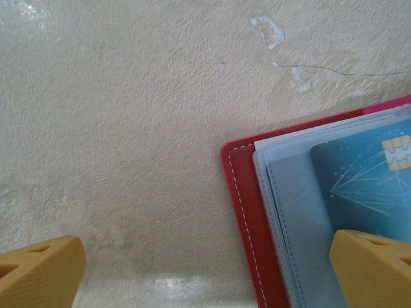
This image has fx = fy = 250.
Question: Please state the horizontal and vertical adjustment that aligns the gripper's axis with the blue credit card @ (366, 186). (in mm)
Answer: right by 58 millimeters / up by 22 millimeters

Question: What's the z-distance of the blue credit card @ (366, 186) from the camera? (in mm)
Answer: ~89 millimeters

